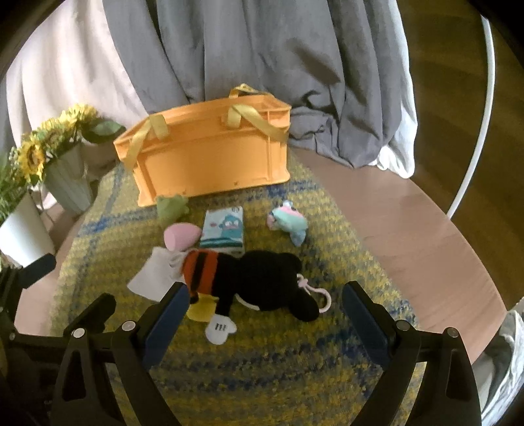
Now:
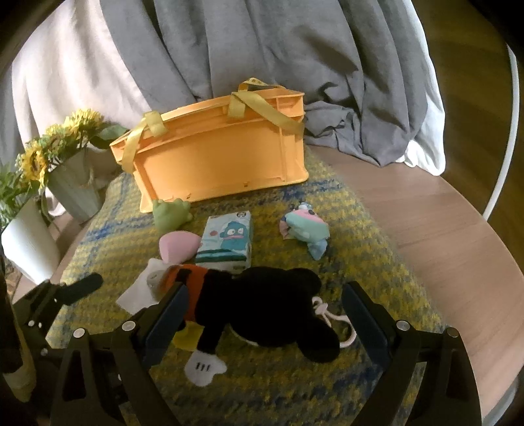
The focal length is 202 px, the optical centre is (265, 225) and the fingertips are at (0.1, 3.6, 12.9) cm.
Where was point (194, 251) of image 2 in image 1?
[196, 240]
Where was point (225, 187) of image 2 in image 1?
[218, 185]
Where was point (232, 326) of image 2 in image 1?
[239, 296]
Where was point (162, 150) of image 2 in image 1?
[163, 150]
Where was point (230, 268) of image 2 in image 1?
[230, 253]
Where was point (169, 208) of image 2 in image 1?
[171, 203]
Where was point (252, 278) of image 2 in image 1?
[255, 259]
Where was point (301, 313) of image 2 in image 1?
[289, 286]
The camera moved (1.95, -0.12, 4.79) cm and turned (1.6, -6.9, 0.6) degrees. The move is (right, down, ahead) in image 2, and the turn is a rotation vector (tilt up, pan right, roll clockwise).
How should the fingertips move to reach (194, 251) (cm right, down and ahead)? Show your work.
In image 1: (196, 240)
Lens distortion: small
Without the rotation = (196, 240) rotated by (-1.6, 6.9, -0.6) degrees = (222, 246)
Disparity in x = 222 − 194 = 28 px
Pixels from centre = 222 − 265 = -43 px
Depth = (focal length × move right − pixels from centre × move ahead) ÷ disparity = (202 × 1.95 − (-43) × 4.79) ÷ 28 = (393.9 − (-205.97)) ÷ 28 = 599.87 ÷ 28 = 21.4 cm
Right of the camera ≈ -7.9 cm
Down from the camera ≈ 3.0 cm
From the fingertips = (right, down, depth) − fingertips = (-7.9, 3.0, 21.4) − (0.1, 3.6, 12.9) = (-8.0, -0.6, 8.5) cm
Is that point where the fingertips would close? no
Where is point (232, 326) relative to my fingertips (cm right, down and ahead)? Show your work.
In image 1: (239, 296)
Lens distortion: too large to triangulate
Depth by eye ≈ 11.5 cm
Right of the camera ≈ -2.1 cm
Down from the camera ≈ 6.4 cm
From the fingertips = (right, down, depth) − fingertips = (-2.1, 6.4, 11.5) − (0.1, 3.6, 12.9) = (-2.2, 2.8, -1.4) cm
Is that point where the fingertips would close? no
